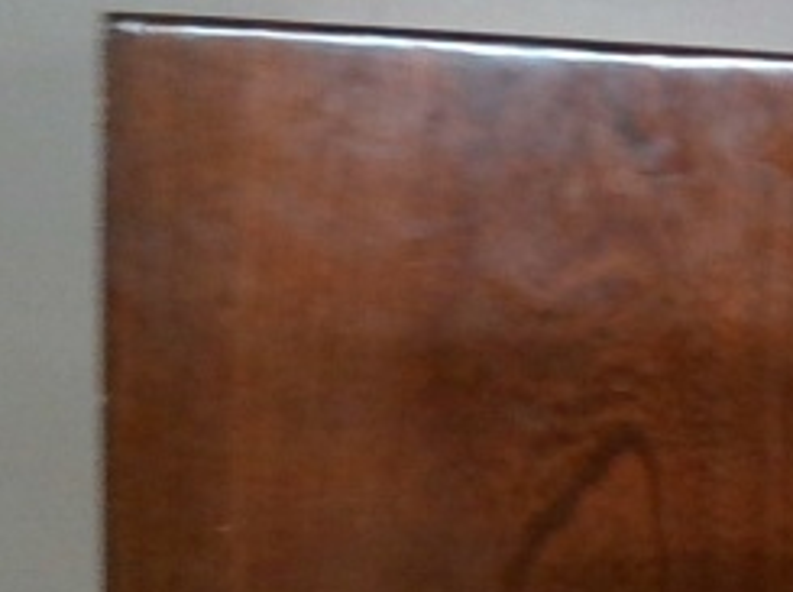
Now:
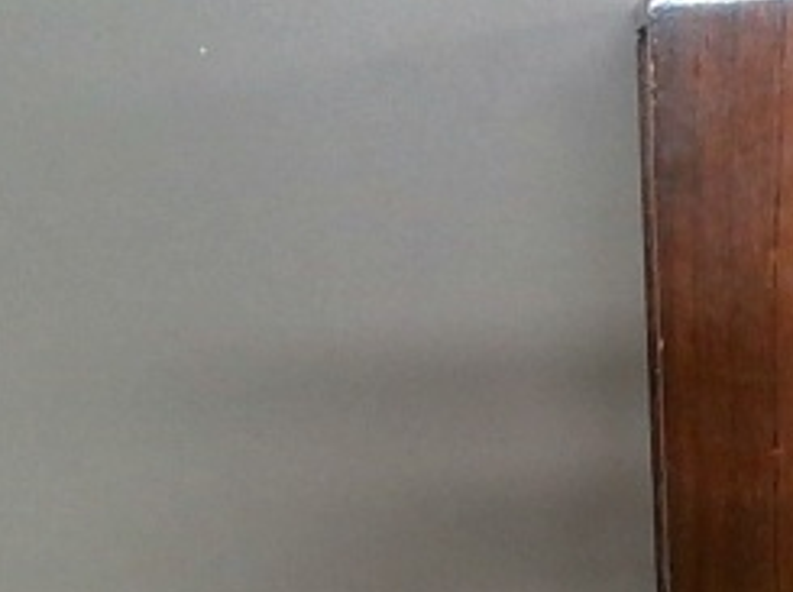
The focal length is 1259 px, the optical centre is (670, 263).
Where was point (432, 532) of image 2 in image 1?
[59, 562]
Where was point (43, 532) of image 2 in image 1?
out of view
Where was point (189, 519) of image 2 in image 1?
out of view
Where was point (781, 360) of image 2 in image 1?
[231, 430]
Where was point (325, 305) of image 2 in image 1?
out of view
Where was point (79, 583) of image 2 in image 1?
out of view
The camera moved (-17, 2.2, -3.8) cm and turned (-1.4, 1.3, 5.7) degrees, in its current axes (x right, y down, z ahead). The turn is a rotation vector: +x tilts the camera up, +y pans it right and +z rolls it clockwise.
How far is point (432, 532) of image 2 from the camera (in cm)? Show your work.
Match in image 1: (59, 562)
Lens distortion: small
Without the rotation = (59, 562) rotated by (1.4, -1.3, -5.7) degrees = (59, 594)
Shift in x = 59 - 432 = -373 px
Pixels from centre = 59 - 670 = -611 px
Depth = (focal length · move right - pixels from centre · move ahead) / shift = (1259 · (-17) - (-611) · (-3.8)) / (-373) = (-21403 - 2321.8) / (-373) = -23724.8 / (-373) = 63.6 cm
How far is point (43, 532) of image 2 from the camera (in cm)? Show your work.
Match in image 1: out of view, so can't triangulate
Depth ≈ 61.5 cm
